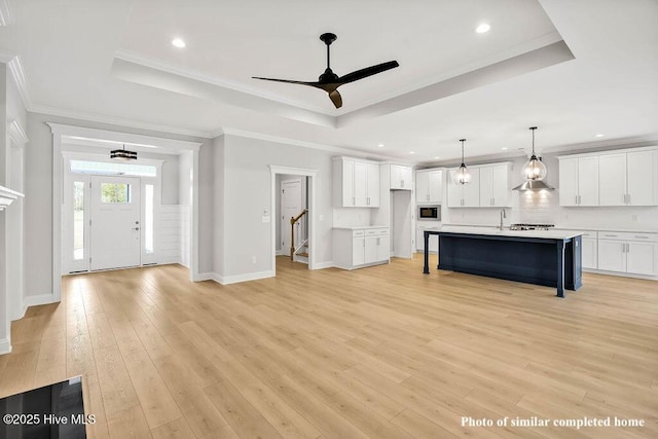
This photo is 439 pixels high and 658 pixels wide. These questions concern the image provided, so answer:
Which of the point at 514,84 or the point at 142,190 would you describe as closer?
the point at 514,84

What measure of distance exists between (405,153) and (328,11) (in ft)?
18.8

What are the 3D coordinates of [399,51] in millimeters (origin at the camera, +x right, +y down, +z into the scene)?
(755, -1796, 3432)

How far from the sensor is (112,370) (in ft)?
8.78

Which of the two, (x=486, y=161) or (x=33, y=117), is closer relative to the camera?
(x=33, y=117)

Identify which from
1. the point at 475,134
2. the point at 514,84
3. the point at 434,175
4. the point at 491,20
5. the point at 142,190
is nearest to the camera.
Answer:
the point at 491,20

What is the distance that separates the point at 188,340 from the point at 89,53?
2.92 m

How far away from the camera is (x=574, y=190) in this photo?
7.01 metres

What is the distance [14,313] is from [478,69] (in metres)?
6.22

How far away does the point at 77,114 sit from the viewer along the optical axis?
471 cm

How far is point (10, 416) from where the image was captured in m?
1.22

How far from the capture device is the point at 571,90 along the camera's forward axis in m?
3.85

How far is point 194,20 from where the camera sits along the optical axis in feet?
9.34

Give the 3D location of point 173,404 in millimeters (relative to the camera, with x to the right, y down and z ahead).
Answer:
(-1073, 1274, 2205)

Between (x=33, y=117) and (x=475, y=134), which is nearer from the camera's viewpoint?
(x=33, y=117)

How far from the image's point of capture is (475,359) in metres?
2.86

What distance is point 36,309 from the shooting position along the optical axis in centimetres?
426

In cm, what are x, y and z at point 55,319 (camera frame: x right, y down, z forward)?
(-335, 122, 392)

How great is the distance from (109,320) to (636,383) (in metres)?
5.23

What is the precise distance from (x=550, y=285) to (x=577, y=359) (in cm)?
299

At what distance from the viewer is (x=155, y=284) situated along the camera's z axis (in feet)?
18.9

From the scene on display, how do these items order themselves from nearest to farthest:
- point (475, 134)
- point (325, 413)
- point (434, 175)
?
point (325, 413) < point (475, 134) < point (434, 175)

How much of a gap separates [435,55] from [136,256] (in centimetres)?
743
